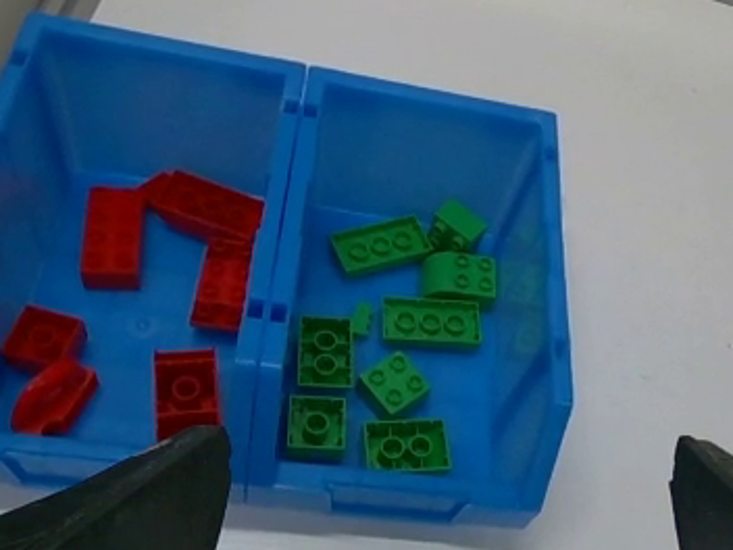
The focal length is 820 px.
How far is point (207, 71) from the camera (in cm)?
46.0
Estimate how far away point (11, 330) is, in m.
0.440
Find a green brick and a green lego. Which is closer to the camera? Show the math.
Green brick: pixel (388, 244), depth ~ 54.1 cm
Green lego: pixel (398, 444), depth ~ 46.8 cm
Comparison: 46.8 < 54.1
Closer to the camera: green lego
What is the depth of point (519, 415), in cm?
45.4
